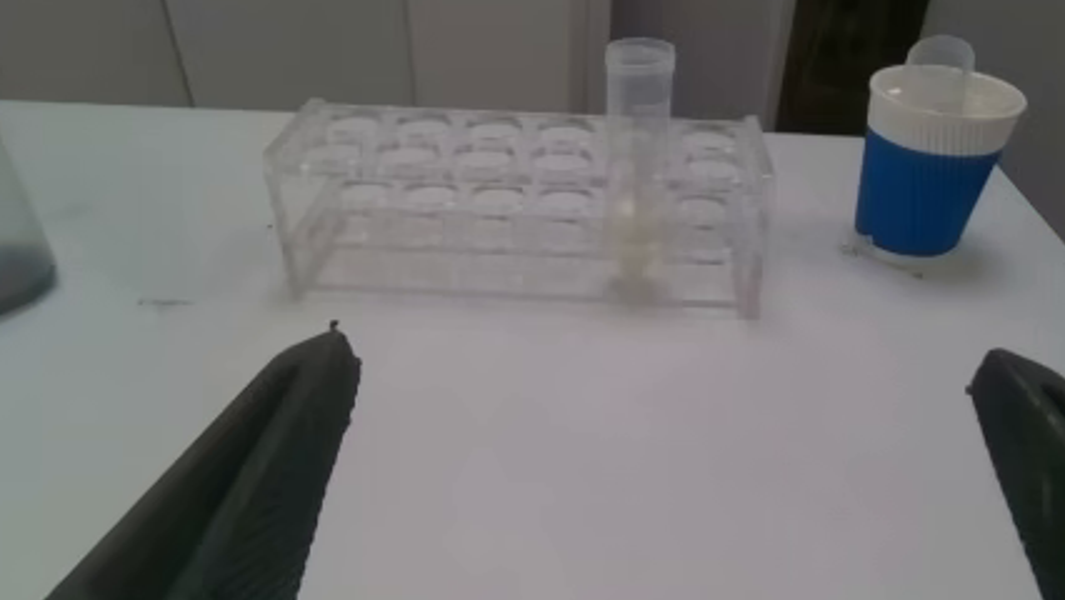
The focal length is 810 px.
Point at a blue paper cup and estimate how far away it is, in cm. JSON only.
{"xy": [933, 146], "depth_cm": 40.8}
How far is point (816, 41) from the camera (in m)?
2.713
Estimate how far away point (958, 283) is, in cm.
44.5
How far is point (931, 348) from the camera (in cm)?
39.8
